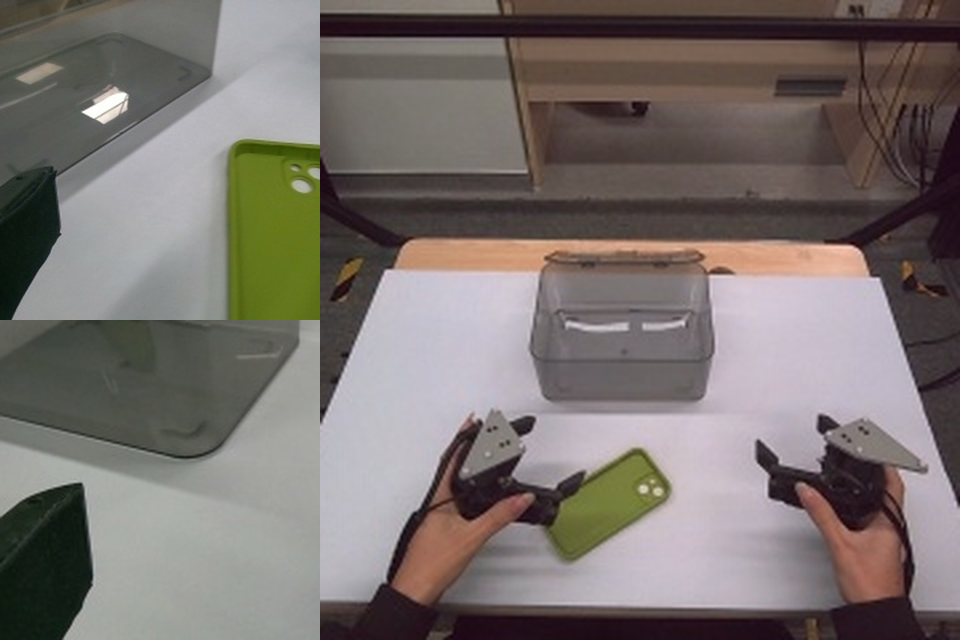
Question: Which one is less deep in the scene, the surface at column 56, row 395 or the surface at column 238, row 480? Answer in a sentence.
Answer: It looks like the surface at column 238, row 480 is nearer.

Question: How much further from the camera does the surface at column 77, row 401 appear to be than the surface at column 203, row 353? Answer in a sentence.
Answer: It's 0.053 m farther away.

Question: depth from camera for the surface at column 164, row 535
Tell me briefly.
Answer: Maybe 0.209 m.

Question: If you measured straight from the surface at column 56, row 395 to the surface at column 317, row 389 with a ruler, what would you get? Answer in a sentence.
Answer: I get 0.158 m.

